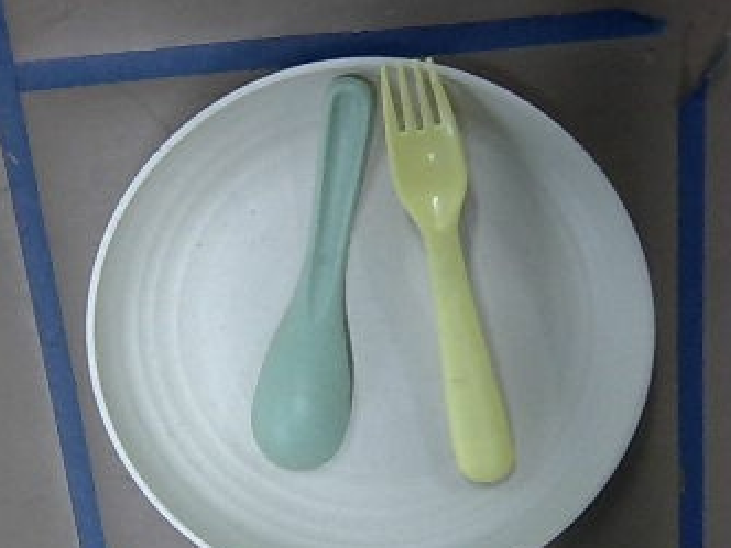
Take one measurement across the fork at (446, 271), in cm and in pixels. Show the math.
Physical size: about 15.7 cm
Opposite edges: (411, 64), (482, 483)
Apparent size = sqrt((482 - 411)^2 + (483 - 64)^2) = 425 px
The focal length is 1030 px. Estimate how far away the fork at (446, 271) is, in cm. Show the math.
Depth = focal length * physical size / apparent size = 1030 * 15.7 / 425 = 38.0 cm
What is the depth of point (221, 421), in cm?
39.5
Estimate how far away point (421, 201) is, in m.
0.355
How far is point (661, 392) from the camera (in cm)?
40.3
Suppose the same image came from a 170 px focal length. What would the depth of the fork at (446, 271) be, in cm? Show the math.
Depth = focal length * physical size / apparent size = 170 * 15.7 / 425 = 6.3 cm
